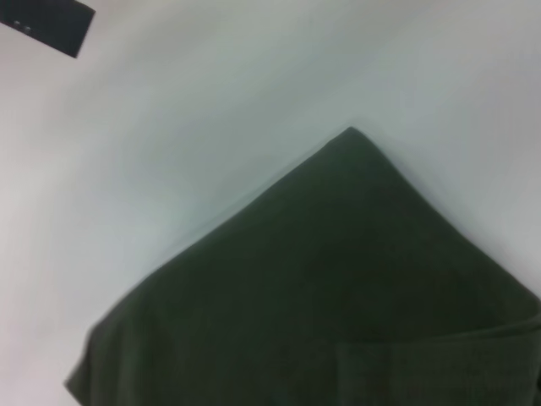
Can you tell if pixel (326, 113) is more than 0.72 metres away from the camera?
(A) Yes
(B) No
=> (B) No
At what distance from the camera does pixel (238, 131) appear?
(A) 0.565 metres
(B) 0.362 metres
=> (B) 0.362 metres
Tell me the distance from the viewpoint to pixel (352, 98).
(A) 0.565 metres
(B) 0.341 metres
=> (B) 0.341 metres
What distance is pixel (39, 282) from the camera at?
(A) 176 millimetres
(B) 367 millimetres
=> (B) 367 millimetres
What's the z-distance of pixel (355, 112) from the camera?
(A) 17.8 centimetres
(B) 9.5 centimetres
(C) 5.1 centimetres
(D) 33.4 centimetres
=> (D) 33.4 centimetres
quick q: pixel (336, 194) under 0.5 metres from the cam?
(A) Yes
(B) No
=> (A) Yes
